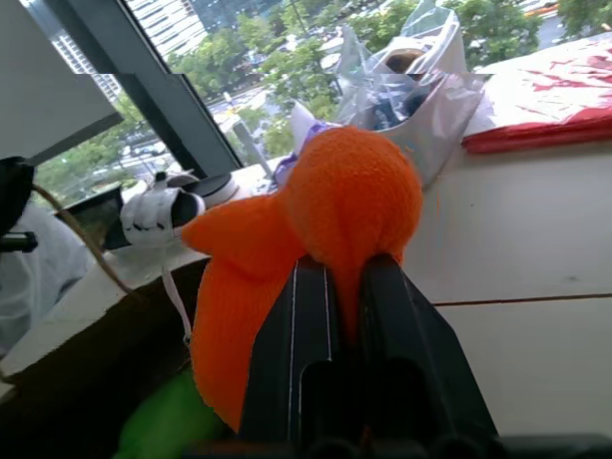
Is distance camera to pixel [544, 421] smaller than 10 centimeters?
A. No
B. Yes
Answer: A. No
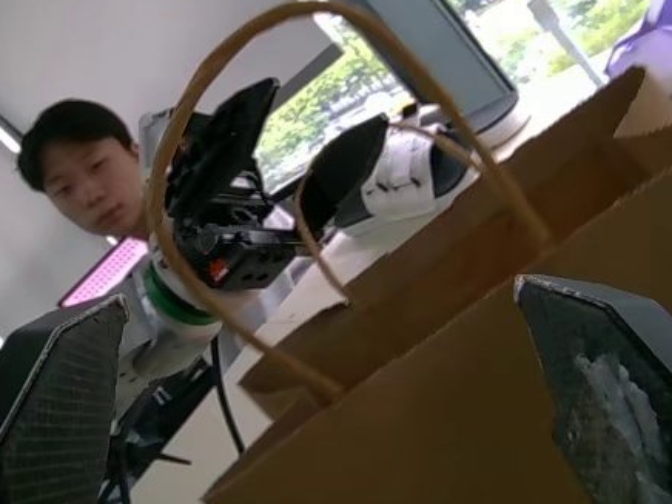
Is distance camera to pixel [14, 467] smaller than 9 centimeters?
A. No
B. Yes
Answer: B. Yes
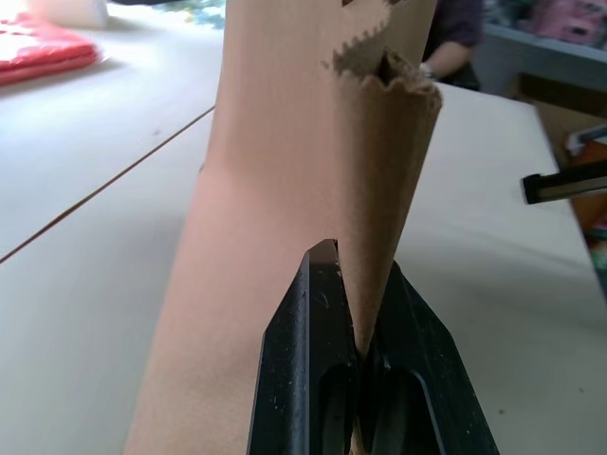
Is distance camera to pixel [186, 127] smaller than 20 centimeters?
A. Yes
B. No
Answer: B. No
